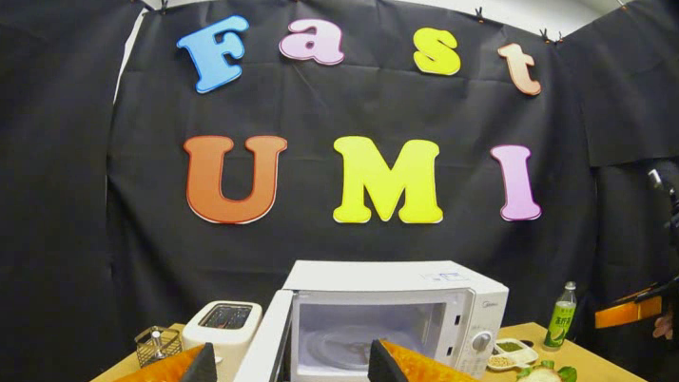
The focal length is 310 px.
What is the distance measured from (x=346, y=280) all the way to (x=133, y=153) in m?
0.76

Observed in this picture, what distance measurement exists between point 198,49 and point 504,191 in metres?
1.15

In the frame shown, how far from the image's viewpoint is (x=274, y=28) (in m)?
0.92

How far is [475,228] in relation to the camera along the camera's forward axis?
880 millimetres

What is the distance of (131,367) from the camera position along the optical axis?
1.336 feet

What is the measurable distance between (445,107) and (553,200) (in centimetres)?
54.1

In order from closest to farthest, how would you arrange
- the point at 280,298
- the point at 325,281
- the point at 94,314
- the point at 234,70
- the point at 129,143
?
the point at 280,298 → the point at 325,281 → the point at 94,314 → the point at 129,143 → the point at 234,70

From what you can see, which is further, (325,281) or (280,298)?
(325,281)

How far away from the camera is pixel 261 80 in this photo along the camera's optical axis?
89.3 cm

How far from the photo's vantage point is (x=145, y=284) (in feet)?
2.44

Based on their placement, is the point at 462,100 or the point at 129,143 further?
the point at 462,100

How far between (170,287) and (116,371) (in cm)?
40.0

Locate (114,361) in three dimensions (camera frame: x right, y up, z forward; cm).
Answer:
(-69.3, -60.2, 61.3)

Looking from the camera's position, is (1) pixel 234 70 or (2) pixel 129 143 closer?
(2) pixel 129 143

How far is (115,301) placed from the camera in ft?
2.25

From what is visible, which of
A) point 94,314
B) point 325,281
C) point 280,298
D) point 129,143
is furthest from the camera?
point 129,143

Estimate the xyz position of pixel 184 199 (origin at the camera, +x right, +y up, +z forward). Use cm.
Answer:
(-44.4, -2.0, 79.7)

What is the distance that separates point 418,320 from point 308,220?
1.429 ft

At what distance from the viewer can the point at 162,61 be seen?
83.6cm

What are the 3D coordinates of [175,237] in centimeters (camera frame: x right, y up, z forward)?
(-46.9, -14.5, 77.3)

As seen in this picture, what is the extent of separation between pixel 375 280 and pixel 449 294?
0.14m

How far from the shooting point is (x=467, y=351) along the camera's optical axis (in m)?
0.44

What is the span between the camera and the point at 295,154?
2.885 ft
